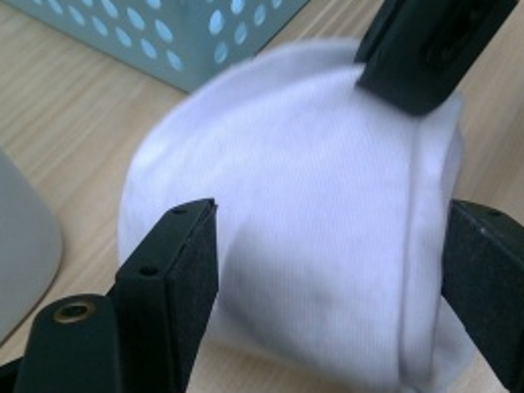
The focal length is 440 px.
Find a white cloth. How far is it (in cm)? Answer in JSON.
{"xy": [324, 169], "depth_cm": 11.6}
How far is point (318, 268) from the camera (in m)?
0.105
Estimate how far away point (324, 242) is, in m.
0.107
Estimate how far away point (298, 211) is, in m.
0.111
